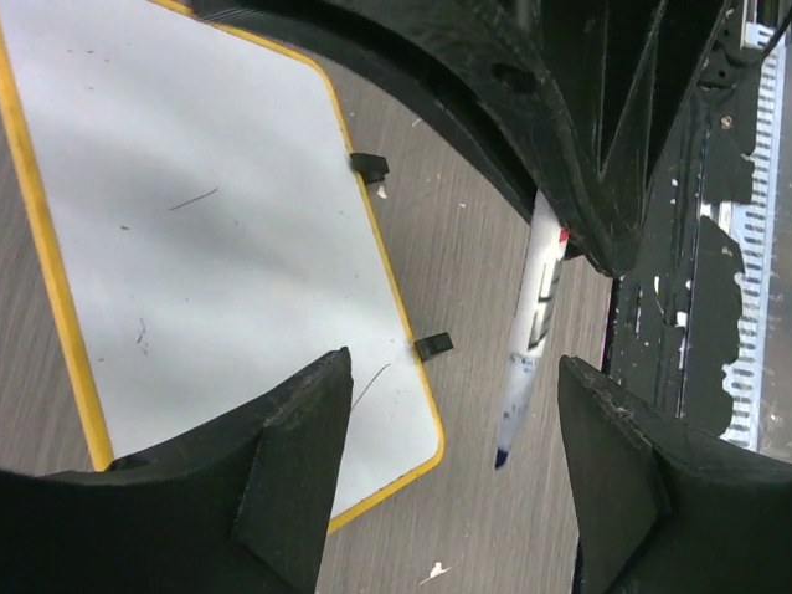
Ignoring sideways offset, the marker at column 548, row 239 is ahead of the fingertips along the gripper's pointing direction by 0.020 metres.
The thin yellow strip at column 25, row 162 lies roughly 0.191 metres from the fingertips.
To be in line with the marker at column 548, row 239, the fingertips should slide 0.025 metres right.
